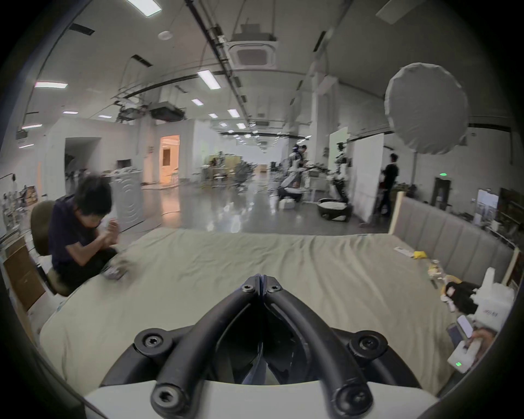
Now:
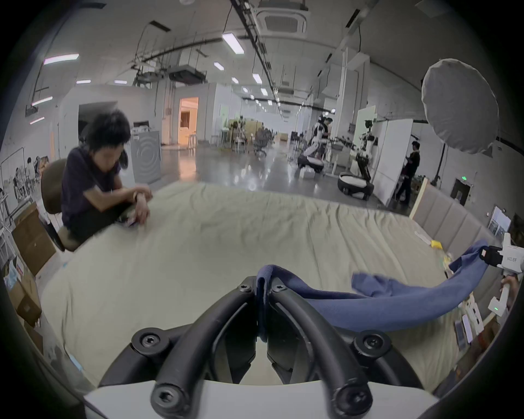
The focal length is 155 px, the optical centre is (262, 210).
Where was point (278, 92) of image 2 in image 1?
[254, 124]
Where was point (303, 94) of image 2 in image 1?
[278, 124]
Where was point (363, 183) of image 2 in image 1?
[342, 206]
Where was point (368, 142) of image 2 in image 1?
[342, 165]
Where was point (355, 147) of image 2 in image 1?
[330, 172]
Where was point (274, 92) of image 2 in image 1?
[250, 124]
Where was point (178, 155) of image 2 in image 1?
[160, 194]
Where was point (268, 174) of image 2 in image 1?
[252, 208]
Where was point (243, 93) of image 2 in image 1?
[221, 128]
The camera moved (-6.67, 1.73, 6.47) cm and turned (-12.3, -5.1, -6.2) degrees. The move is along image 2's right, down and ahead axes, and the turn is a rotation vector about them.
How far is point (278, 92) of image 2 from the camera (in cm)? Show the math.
Match in image 1: (254, 124)
Lens distortion: too large to triangulate
Depth ≈ 573.8 cm
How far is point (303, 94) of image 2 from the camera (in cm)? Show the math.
Match in image 1: (278, 124)
Lens distortion: too large to triangulate
Depth ≈ 557.9 cm
